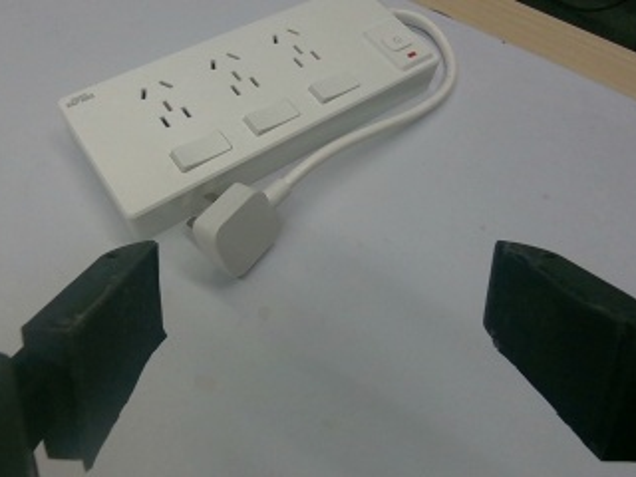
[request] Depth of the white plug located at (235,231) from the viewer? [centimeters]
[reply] About 19.4 centimeters.
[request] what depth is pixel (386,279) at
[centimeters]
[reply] About 22.9 centimeters.
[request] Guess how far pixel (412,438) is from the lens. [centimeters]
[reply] About 19.6 centimeters.
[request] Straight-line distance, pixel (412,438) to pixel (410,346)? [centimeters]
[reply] About 4.1 centimeters.
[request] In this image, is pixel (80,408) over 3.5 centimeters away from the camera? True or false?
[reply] True.
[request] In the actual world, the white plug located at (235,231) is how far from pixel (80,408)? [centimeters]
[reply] About 13.4 centimeters.
